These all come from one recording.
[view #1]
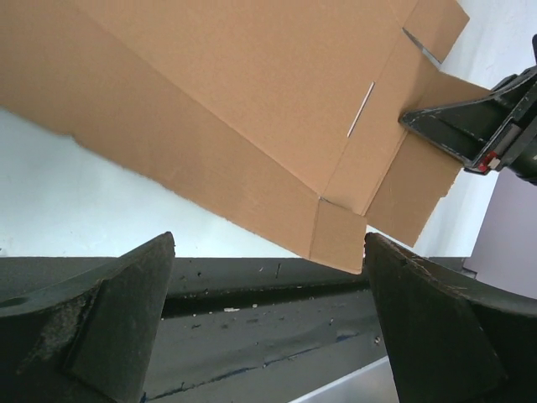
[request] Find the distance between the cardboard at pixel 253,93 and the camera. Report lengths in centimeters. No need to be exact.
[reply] 22
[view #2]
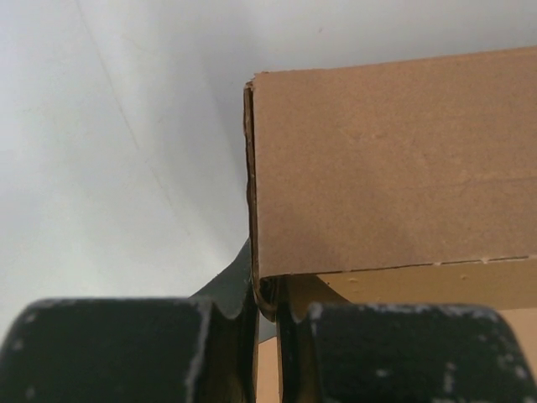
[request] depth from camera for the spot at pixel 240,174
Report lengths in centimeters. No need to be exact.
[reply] 25
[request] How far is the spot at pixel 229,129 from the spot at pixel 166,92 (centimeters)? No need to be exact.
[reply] 5
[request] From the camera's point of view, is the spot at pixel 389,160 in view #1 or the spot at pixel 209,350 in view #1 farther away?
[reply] spot at pixel 389,160 in view #1
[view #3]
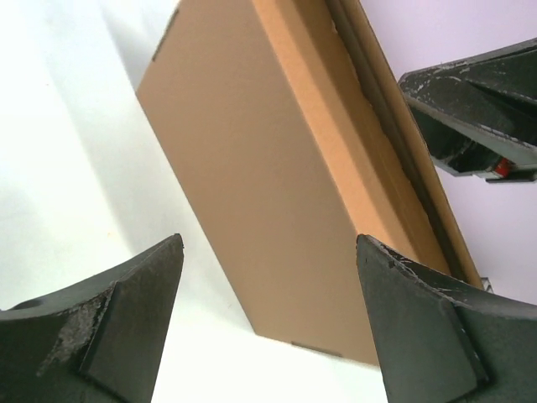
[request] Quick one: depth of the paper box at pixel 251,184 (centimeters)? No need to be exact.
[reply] 23
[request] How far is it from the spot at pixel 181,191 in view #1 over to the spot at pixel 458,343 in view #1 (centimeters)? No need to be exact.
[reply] 16
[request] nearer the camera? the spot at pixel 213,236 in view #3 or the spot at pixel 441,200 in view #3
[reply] spot at pixel 441,200 in view #3
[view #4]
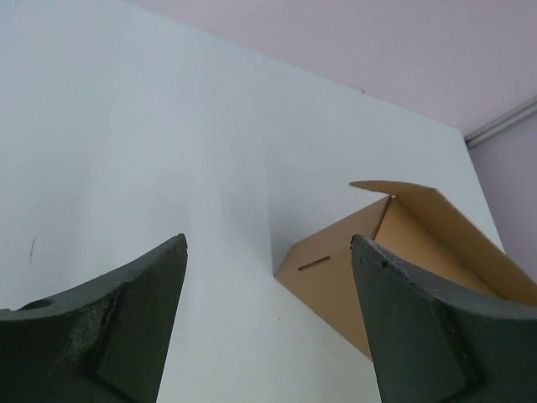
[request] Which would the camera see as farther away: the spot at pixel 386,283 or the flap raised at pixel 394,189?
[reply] flap raised at pixel 394,189
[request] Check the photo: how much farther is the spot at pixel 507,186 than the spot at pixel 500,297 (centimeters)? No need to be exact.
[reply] 49
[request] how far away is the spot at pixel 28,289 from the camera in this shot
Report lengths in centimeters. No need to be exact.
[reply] 30
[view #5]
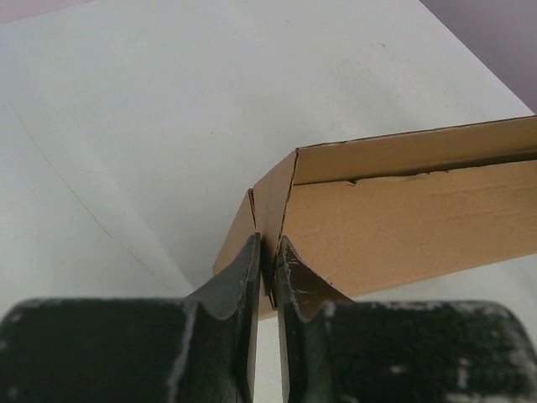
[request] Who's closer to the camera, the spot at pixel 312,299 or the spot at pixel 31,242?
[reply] spot at pixel 312,299
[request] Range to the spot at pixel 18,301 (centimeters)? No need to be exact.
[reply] 27
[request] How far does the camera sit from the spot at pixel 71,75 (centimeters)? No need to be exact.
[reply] 36
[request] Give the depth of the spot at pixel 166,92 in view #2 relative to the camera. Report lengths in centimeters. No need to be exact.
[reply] 24
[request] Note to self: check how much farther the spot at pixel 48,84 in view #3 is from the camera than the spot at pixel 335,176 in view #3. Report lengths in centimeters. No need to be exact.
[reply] 9
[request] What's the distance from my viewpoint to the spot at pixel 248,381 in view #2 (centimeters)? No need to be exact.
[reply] 7
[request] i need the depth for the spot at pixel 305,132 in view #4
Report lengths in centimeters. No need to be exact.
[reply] 56
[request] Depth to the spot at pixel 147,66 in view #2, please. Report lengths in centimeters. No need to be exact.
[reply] 23
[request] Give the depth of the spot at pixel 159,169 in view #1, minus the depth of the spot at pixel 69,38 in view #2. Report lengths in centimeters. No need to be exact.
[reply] -4
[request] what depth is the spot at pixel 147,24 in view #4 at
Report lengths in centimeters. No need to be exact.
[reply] 49
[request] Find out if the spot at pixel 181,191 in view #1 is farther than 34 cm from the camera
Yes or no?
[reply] No
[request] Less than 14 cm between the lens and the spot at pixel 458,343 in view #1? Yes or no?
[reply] Yes
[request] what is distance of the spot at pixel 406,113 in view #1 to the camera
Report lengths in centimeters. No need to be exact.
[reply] 32
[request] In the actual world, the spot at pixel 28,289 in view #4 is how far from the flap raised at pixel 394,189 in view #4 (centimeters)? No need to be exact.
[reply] 34
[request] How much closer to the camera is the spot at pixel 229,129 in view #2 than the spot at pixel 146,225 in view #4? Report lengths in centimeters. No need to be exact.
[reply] 13
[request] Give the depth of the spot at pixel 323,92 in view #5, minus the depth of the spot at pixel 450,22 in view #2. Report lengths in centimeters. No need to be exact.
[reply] 20
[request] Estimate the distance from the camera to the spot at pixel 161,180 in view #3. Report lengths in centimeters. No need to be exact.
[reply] 30
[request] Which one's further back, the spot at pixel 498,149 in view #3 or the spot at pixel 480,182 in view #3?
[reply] spot at pixel 480,182 in view #3
